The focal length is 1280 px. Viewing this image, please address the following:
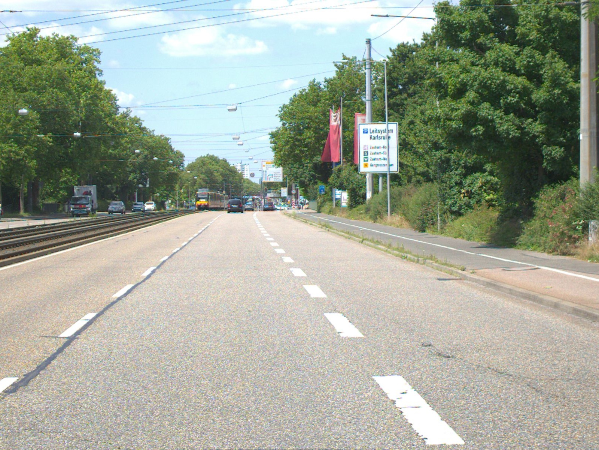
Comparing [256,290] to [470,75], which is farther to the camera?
[470,75]

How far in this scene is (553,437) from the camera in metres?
8.29

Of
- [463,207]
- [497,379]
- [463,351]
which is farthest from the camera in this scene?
[463,207]

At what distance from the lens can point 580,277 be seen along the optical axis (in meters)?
22.7

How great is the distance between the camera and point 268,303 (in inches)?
727

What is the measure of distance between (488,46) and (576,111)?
13.6ft

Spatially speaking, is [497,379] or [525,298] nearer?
[497,379]

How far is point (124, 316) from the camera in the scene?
53.6ft

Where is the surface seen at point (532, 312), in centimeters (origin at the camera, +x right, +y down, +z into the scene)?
(321, 119, 1779)

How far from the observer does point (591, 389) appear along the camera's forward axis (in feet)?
34.2

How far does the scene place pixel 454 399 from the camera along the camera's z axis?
9.76m

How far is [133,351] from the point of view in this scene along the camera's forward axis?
12.6 meters

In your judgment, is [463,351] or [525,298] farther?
[525,298]

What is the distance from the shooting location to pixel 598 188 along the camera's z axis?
29.5m

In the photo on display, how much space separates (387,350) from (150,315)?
183 inches

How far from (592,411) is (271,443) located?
8.57ft

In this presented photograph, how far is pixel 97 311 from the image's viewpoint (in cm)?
1690

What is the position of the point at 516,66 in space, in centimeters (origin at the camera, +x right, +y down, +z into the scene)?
(587, -425, 3486)

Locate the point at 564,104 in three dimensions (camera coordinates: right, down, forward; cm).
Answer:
(693, -314, 3370)

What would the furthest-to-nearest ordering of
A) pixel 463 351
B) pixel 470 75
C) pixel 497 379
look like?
pixel 470 75
pixel 463 351
pixel 497 379

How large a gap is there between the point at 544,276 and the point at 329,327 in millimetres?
9204

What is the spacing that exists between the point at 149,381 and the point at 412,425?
2.75 m

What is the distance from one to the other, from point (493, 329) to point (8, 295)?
26.6ft
